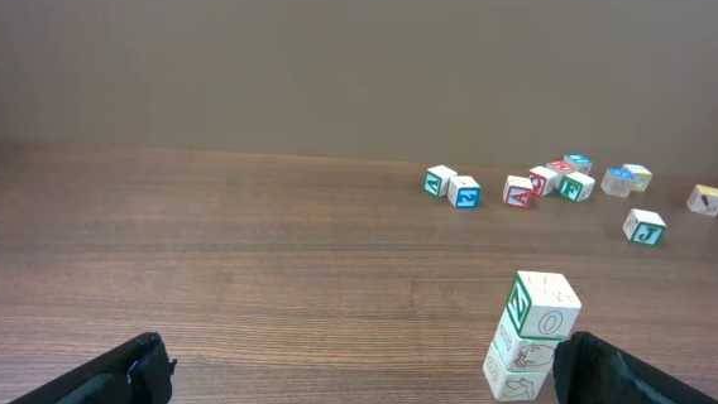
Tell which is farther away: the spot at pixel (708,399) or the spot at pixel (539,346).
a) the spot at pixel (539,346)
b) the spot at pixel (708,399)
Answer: a
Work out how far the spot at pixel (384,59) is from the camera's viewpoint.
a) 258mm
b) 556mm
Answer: b
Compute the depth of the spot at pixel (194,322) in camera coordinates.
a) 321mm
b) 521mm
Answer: a
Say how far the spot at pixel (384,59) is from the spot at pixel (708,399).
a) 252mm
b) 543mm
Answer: b
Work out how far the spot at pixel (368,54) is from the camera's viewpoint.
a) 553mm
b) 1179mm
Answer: a
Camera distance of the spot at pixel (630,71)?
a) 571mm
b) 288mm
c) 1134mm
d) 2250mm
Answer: a
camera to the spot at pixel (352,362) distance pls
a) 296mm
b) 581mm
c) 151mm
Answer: a
